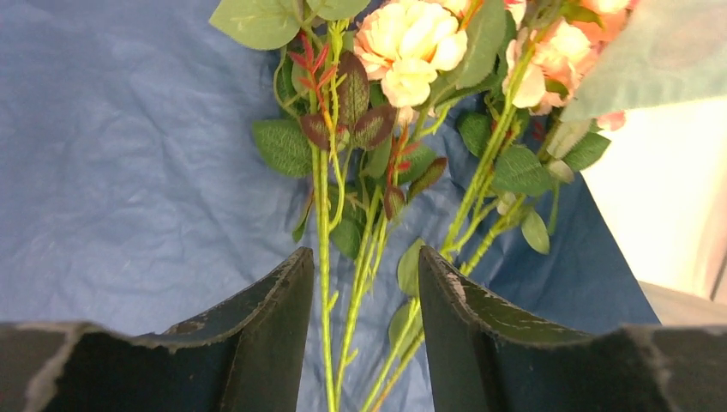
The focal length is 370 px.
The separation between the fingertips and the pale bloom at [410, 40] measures twelve centimetres.
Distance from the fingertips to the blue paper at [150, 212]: thirteen centimetres.
